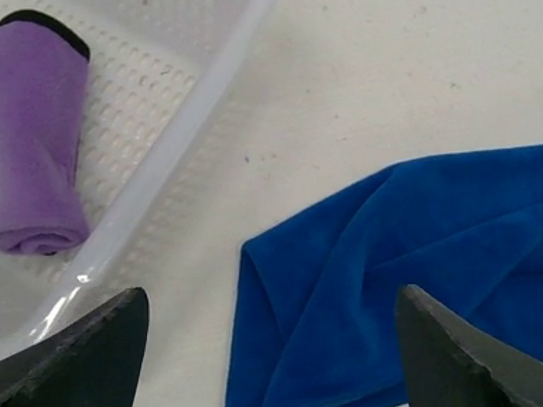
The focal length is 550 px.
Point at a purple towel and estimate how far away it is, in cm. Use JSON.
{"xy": [28, 69], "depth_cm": 32.6}
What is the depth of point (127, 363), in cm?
12.8
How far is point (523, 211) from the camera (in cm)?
35.5
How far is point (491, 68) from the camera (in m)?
0.403
